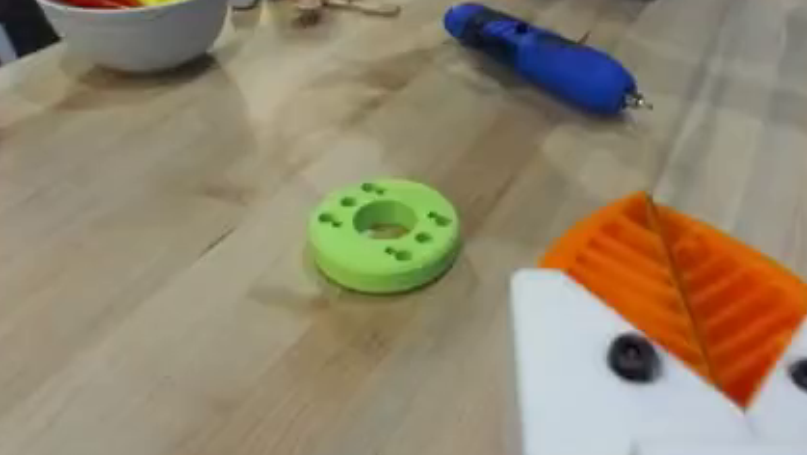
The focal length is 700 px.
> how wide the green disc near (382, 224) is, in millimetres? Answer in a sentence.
A grasp on the green disc near (382, 224) requires a jaw opening of about 85 millimetres.
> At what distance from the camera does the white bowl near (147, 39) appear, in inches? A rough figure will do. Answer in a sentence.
The distance between the lens and the white bowl near (147, 39) is 22 inches.
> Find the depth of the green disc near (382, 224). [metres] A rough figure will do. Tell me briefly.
The green disc near (382, 224) sits 0.44 metres from the camera.
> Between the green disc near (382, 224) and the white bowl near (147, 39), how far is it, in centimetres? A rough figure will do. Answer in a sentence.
Taking depth into account, the white bowl near (147, 39) and the green disc near (382, 224) are 27 centimetres apart.
